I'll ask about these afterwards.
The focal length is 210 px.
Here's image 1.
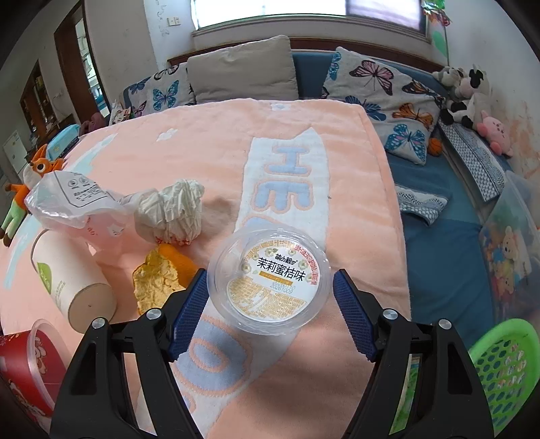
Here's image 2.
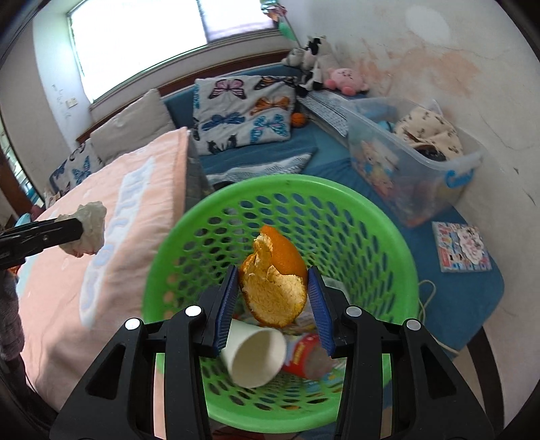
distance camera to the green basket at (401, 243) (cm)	17.1
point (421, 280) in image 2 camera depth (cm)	40.0
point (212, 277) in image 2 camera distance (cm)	28.6
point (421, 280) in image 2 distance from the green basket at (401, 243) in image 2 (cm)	36.0
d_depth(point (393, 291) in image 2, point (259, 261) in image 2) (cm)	5.7
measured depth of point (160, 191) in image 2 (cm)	31.4
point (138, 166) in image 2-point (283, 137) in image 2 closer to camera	point (138, 166) in image 2
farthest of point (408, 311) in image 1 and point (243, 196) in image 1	point (243, 196) in image 1
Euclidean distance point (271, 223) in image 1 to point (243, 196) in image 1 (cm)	4.4
